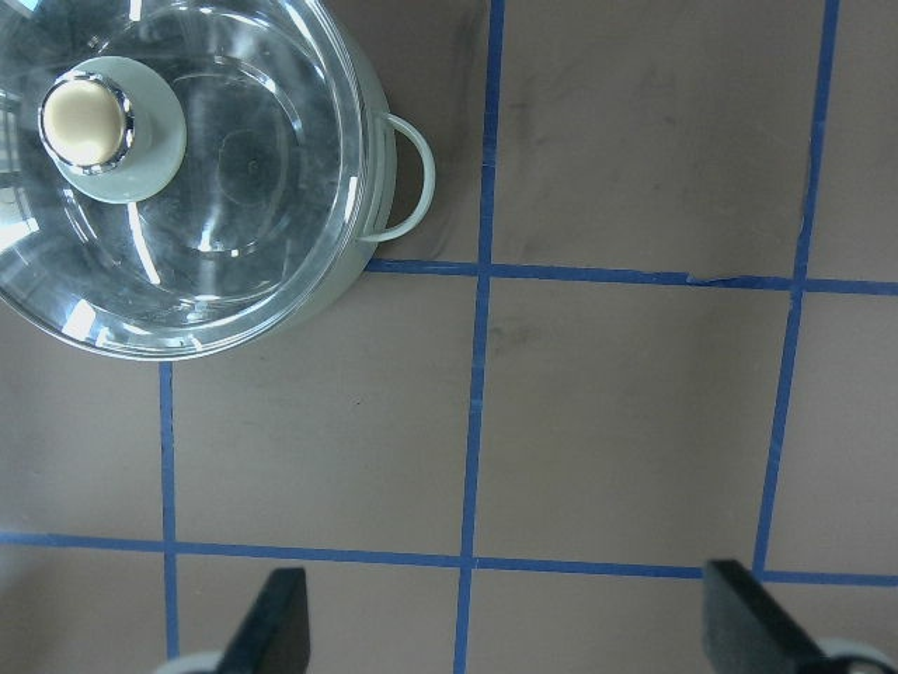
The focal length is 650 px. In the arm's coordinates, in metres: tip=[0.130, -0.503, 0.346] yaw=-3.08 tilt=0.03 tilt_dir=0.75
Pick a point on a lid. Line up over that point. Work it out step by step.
Lid: pixel (114, 249)
Where the gripper would land: (480, 362)
Offset right in the picture ≈ -0.233 m
Offset up in the picture ≈ 0.089 m
Picture right, in the arm's axes = (cos(yaw), sin(yaw)) = (cos(-3.08), sin(-3.08)) = (-0.998, -0.062)
Picture up, in the arm's axes = (-sin(yaw), cos(yaw)) = (0.062, -0.998)
Move = offset right · picture right + offset up · picture up = -0.233 · (-0.998, -0.062) + 0.089 · (0.062, -0.998) = (0.238, -0.074) m
Goal = tip + move = (0.130, -0.503) + (0.238, -0.074) = (0.368, -0.577) m
Length of the move = √(0.238² + (-0.074)²) = 0.249 m
Lined up before moving (within 0.02 m)? 0.249 ≥ 0.02, so no
